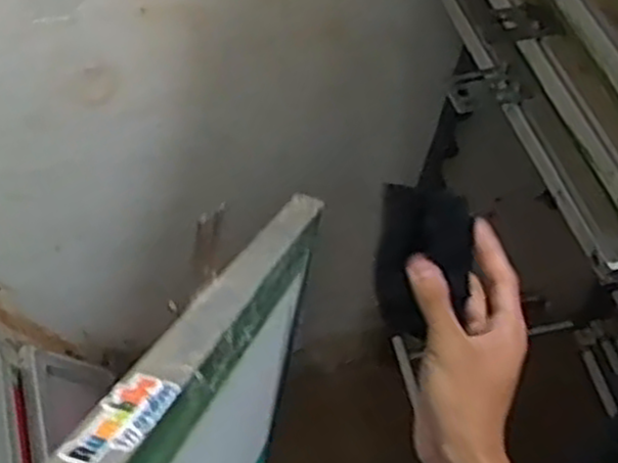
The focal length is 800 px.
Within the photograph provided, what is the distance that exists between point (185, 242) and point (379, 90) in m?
0.403

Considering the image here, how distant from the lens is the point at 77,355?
4.903ft

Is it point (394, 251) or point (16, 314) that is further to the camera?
point (16, 314)

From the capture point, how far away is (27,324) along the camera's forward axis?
4.647ft

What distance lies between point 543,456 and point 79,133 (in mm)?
1260

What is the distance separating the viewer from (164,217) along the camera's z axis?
4.141 ft

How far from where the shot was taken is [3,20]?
925 mm

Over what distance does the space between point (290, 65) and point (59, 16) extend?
0.329 m

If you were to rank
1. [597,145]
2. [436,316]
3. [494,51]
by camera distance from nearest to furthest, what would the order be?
[436,316] → [597,145] → [494,51]

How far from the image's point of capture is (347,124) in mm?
1214

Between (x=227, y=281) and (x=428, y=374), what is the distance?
13.9cm

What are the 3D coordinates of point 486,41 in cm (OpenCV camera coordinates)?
(18.8, -20.2, 85.3)

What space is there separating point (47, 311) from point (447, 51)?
816mm

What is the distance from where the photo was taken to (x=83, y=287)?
1.368m

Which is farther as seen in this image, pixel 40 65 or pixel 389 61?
pixel 389 61

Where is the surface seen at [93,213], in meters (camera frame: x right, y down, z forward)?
(-0.337, -0.029, 1.228)

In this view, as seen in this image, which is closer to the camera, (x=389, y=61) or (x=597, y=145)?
(x=597, y=145)

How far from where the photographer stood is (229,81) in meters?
1.121

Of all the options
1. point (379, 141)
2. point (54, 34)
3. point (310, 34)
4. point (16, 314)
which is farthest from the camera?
point (16, 314)

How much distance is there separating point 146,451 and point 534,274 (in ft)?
5.294

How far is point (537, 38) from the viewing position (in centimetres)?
75.7

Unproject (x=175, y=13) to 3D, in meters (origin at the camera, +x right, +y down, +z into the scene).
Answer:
(-0.170, -0.277, 1.003)

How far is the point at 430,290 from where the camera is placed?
1.685 feet
